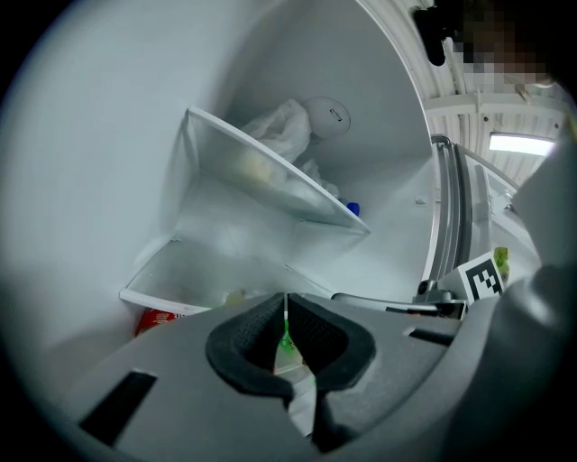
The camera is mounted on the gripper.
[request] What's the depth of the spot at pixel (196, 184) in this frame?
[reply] About 33.2 centimetres from the camera.
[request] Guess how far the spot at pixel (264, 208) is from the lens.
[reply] Close to 46.1 centimetres.
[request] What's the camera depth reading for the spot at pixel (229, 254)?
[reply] Roughly 40.8 centimetres from the viewpoint.
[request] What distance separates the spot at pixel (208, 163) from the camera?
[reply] I'd estimate 25.8 centimetres.
